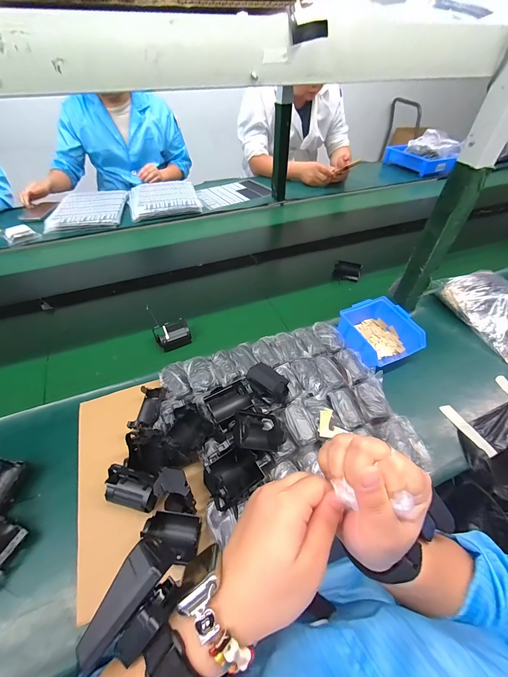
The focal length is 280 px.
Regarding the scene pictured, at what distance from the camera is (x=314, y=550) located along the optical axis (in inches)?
7.66

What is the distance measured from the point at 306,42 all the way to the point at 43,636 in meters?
0.707

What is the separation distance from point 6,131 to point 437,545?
2.077m

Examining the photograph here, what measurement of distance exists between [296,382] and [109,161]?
141.1cm

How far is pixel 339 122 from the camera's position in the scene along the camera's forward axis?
1.431 metres

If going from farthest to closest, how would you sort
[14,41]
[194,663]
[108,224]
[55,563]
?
[108,224], [55,563], [14,41], [194,663]

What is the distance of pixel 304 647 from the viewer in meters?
0.223

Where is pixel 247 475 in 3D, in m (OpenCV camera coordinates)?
(-0.010, 0.193, 0.398)

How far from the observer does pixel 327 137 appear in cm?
147.8

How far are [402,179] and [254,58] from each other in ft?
5.027

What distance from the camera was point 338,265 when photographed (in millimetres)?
789

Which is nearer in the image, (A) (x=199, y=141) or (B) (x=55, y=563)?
(B) (x=55, y=563)

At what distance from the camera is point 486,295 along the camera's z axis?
2.122ft

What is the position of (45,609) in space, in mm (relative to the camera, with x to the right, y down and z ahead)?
(-247, 321, 335)

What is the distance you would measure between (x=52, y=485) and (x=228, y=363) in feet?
1.034

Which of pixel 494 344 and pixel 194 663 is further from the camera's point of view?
pixel 494 344

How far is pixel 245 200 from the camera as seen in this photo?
115.9 centimetres

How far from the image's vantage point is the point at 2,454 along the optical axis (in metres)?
0.420

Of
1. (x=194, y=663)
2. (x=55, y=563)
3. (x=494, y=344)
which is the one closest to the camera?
(x=194, y=663)

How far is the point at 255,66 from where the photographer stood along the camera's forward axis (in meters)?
0.288

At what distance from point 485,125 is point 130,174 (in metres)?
1.398

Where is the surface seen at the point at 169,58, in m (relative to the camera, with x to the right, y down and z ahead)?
(-0.079, -0.259, 0.262)

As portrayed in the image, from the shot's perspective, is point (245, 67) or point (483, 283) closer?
point (245, 67)
